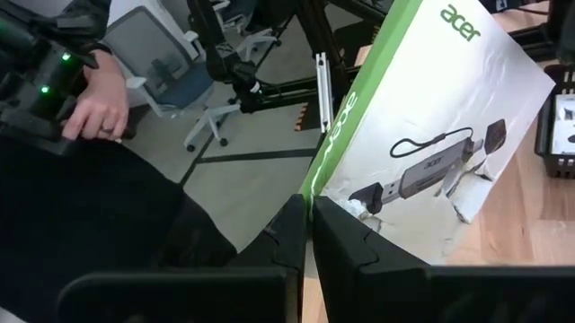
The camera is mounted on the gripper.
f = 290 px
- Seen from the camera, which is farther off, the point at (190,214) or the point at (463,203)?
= point at (190,214)
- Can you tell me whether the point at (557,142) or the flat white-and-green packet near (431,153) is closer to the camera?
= flat white-and-green packet near (431,153)
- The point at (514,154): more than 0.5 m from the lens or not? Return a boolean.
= False
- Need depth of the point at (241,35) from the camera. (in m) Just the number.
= 3.484
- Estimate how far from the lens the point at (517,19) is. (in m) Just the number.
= 0.529
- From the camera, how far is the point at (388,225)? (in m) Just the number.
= 0.113
